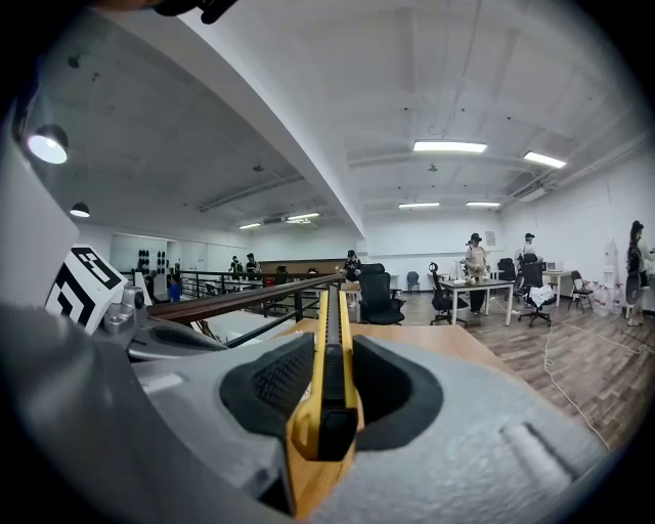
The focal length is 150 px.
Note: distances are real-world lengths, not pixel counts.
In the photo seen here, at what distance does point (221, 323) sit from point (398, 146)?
16.753 ft

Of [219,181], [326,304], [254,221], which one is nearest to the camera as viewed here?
[326,304]

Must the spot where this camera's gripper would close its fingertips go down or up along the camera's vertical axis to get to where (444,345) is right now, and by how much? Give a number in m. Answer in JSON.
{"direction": "down", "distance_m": 0.344}

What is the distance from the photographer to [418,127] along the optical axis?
7.033 feet

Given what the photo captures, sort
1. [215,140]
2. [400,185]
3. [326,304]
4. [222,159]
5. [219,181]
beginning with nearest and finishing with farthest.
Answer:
[326,304]
[215,140]
[222,159]
[219,181]
[400,185]

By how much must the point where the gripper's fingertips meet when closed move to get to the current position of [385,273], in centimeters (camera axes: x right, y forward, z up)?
(85.3, 227.7, -19.6)

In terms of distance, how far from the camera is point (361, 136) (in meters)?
2.549

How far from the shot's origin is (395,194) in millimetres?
4550

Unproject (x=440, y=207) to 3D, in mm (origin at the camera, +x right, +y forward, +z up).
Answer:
(3916, 4782, 1844)

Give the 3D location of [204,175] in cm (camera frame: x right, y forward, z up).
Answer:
(-333.3, 305.7, 215.4)

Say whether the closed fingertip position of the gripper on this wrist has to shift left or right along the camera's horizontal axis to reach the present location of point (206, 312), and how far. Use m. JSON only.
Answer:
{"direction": "left", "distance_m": 0.486}

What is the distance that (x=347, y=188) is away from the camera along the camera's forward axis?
300.7cm

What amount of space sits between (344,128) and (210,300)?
321.5cm

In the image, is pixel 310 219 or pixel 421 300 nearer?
pixel 421 300

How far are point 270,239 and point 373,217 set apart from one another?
14.917 feet

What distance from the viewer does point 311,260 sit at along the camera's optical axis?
6.190 meters

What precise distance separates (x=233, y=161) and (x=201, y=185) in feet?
5.876

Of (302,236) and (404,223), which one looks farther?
(302,236)

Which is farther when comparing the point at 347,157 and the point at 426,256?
the point at 426,256

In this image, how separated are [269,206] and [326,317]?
6.014m

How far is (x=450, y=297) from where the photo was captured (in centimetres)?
233.0

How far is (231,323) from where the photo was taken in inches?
96.21

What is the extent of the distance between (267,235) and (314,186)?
562.8 centimetres

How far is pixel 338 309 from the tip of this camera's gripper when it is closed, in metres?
0.033

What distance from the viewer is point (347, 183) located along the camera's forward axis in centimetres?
303.2

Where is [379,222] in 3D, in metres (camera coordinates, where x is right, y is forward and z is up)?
(1.830, 5.810, 1.390)

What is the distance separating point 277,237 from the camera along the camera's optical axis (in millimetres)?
6606
